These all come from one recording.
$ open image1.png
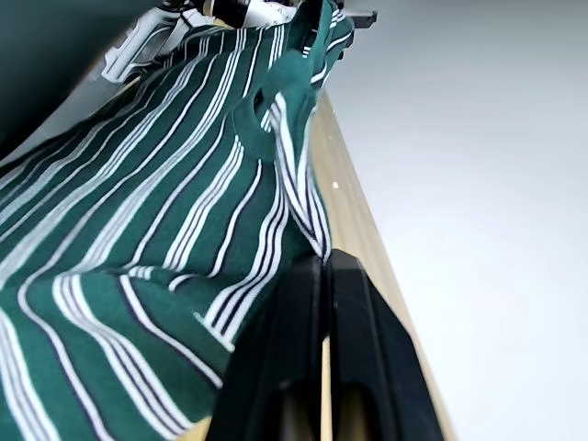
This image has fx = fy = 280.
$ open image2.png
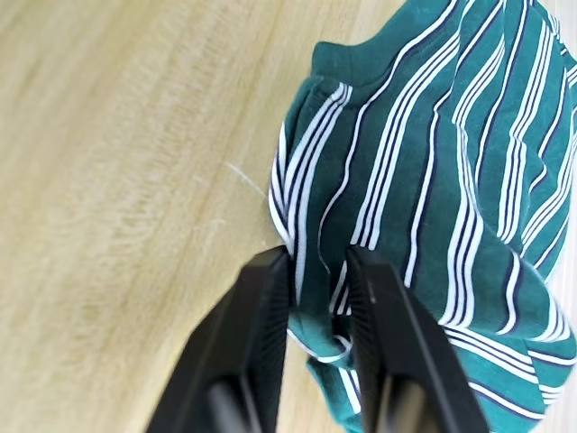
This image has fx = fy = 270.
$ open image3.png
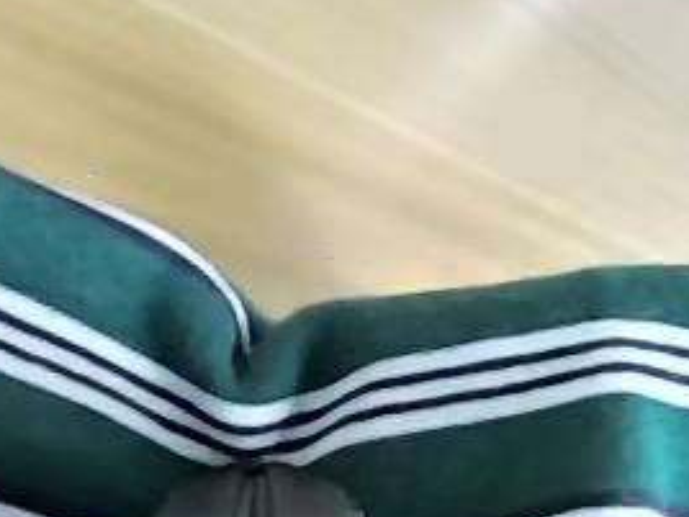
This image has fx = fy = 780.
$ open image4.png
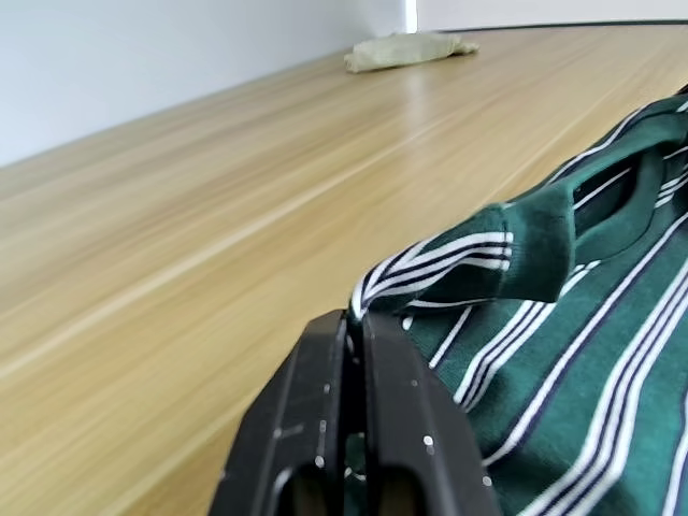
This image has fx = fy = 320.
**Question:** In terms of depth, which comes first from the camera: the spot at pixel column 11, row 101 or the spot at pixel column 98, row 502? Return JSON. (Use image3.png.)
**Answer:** {"value": "spot at pixel column 98, row 502"}

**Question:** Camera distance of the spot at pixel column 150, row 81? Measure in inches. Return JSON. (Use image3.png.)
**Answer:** {"value_in": 6.3}

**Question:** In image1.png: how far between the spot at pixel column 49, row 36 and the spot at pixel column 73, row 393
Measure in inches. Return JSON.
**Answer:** {"value_in": 6.4}

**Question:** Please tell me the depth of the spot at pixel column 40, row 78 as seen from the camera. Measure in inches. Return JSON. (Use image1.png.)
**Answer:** {"value_in": 6.8}

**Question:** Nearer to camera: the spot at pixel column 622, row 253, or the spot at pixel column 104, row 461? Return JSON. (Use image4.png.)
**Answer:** {"value": "spot at pixel column 104, row 461"}

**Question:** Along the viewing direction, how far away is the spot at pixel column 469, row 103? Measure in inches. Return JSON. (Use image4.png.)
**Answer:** {"value_in": 14.9}

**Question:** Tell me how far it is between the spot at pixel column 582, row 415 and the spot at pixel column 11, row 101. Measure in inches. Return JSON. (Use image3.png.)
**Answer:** {"value_in": 3.9}

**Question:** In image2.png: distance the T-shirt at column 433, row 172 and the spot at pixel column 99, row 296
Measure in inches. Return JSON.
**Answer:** {"value_in": 5.4}

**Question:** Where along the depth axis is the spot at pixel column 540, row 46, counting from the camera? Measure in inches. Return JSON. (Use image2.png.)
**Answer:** {"value_in": 8.5}

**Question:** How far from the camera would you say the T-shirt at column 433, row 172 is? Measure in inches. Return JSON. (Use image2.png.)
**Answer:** {"value_in": 5.0}

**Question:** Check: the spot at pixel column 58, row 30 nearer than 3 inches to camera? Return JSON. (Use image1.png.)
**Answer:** {"value": false}

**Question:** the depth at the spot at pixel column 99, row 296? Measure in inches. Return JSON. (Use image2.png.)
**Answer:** {"value_in": 3.1}

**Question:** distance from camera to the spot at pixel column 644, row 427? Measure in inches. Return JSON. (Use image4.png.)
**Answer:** {"value_in": 4.2}

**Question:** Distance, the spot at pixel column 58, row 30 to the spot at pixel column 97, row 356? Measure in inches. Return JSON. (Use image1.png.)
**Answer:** {"value_in": 5.9}

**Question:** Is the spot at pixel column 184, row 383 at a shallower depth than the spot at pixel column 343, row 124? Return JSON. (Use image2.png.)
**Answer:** {"value": true}

